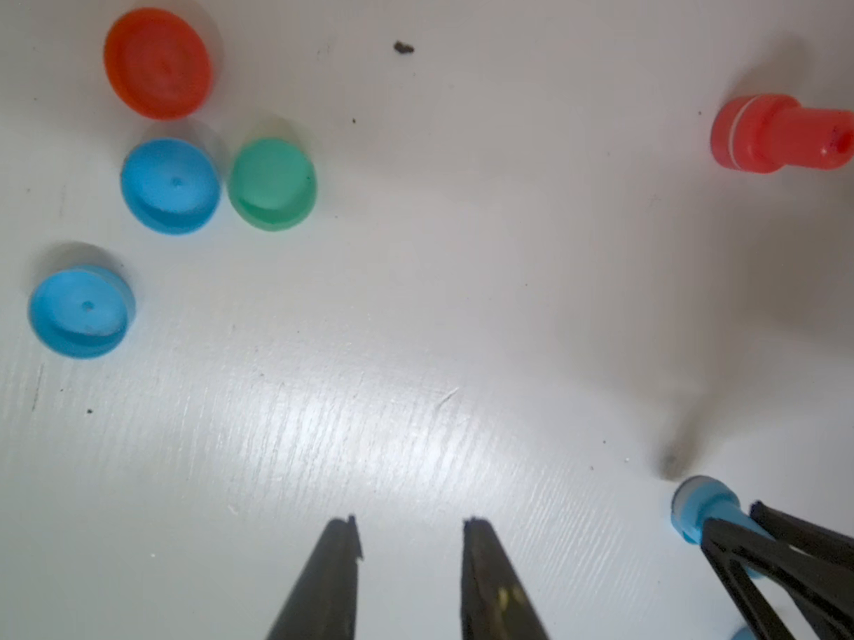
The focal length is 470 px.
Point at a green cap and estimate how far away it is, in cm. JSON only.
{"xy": [273, 183], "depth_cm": 14.6}
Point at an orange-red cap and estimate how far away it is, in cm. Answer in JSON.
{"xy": [157, 64], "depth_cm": 13.1}
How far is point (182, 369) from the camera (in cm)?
15.8
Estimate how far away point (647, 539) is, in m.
0.234
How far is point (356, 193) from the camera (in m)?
0.156
